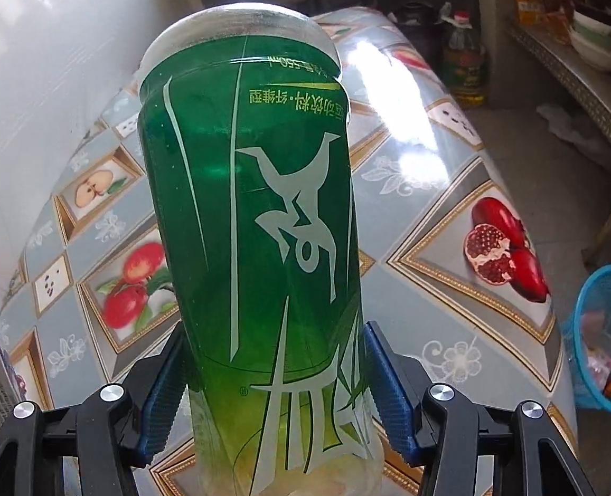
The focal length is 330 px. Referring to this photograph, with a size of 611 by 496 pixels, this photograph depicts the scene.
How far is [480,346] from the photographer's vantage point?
0.512 ft

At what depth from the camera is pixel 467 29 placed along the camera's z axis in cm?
74.8

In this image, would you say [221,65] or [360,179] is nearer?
[221,65]

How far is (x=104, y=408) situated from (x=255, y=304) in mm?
46

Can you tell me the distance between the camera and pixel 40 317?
0.864ft

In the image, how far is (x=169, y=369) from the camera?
0.083m

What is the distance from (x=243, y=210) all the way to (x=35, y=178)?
55.0cm

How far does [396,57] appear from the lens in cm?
35.9

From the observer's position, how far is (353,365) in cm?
8.9

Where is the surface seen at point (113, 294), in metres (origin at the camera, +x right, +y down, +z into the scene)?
(-0.173, 0.043, 0.256)

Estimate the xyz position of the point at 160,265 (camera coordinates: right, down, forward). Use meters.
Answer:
(-0.124, 0.015, 0.260)

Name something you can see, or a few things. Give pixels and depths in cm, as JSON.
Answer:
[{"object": "green drink bottle", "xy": [261, 229], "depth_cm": 7.6}]

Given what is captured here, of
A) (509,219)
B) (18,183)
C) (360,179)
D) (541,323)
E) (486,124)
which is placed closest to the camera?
(541,323)

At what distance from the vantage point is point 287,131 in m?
0.076

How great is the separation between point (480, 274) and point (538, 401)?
0.086 metres

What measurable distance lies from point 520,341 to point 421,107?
0.763 ft

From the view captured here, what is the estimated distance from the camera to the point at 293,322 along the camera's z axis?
77 mm

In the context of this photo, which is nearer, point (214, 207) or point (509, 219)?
point (214, 207)
